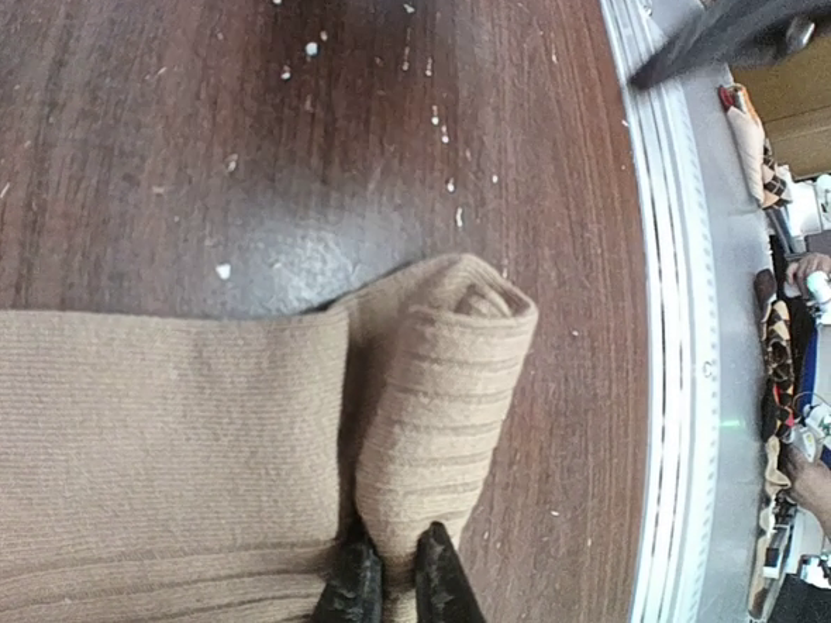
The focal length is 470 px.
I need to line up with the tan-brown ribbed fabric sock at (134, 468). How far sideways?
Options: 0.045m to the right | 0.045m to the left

0.045m to the left

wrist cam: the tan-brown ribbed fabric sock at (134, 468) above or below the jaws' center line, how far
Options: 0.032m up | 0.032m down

0.032m up

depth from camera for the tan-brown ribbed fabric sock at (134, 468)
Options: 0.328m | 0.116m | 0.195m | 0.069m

0.069m

